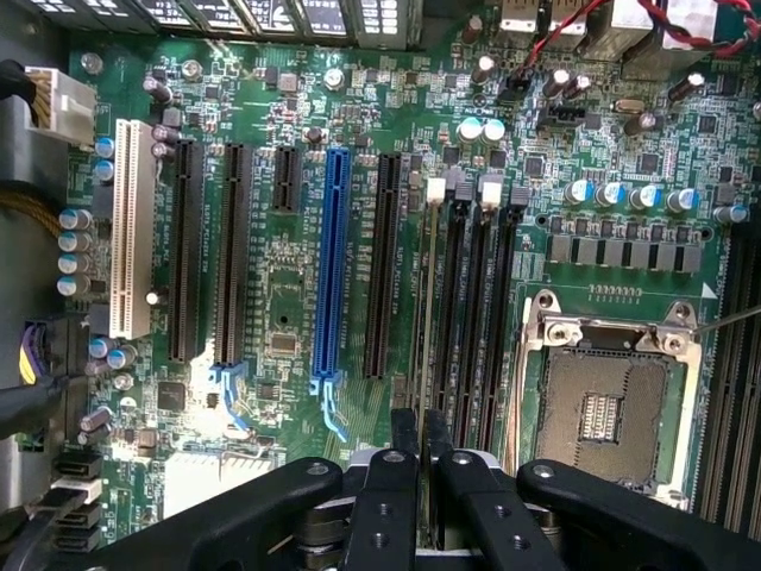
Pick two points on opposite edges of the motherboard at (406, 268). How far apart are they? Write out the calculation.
Actual size ≈ 26.9 cm
Edges: (60, 289), (728, 250)
Size in the image = √((728 - 60)² + (289 - 250)²) = 669 px
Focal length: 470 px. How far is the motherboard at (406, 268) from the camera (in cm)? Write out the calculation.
Depth = focal length · actual size / size in the image = 470 · 26.9 / 669 = 18.9 cm
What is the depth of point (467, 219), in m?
0.186
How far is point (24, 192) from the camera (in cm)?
17.5
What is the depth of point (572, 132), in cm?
18.4
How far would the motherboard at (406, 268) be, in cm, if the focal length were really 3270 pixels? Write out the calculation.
Depth = focal length · actual size / size in the image = 3270 · 26.9 / 669 = 131.5 cm
